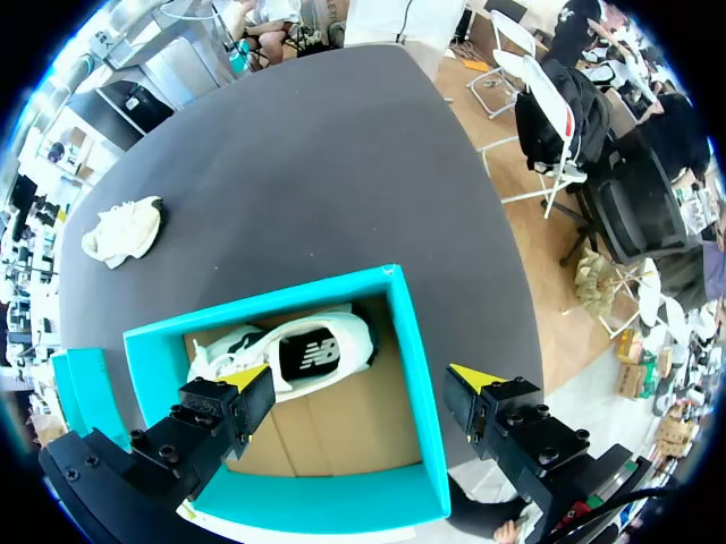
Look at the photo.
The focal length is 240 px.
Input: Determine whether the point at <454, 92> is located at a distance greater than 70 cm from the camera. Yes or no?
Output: Yes
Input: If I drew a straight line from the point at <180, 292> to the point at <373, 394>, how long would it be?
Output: Roughly 37.5 cm
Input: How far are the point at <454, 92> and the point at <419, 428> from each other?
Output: Roughly 192.2 cm
